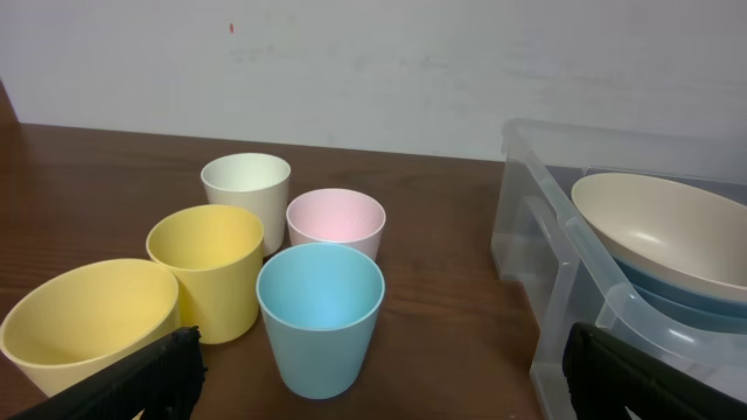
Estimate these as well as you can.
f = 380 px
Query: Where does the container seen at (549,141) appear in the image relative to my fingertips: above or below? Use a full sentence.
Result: The container seen at (549,141) appears above the fingertips in the image.
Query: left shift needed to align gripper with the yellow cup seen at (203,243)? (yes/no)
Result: Yes
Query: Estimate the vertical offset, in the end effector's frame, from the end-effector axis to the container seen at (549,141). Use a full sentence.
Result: The TCP, moving up or down in the gripper's own frame to center on the container seen at (549,141), needs to go 29 mm down.
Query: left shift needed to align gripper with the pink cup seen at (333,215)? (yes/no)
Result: Yes
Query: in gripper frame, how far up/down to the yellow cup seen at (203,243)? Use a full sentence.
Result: The up/down offset of the yellow cup seen at (203,243) from the tool axis, in the gripper frame, is 81 mm down.
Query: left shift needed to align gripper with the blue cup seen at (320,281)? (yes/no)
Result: Yes
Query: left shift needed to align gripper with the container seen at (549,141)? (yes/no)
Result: No
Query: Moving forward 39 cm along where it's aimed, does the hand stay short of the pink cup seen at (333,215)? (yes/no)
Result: No
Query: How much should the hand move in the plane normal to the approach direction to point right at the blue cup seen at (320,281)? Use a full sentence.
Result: Aligning the claw with the blue cup seen at (320,281) in the gripper frame takes 40 mm left and 93 mm down.
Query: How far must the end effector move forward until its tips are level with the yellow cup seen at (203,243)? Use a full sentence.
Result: Ignoring sideways offset, the yellow cup seen at (203,243) is ahead of the fingertips along the gripper's pointing direction by 184 mm.
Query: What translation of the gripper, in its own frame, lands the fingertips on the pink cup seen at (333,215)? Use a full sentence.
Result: The hand-frame displacement from the fingertips to the pink cup seen at (333,215) is 38 mm left, 78 mm down and 228 mm forward.
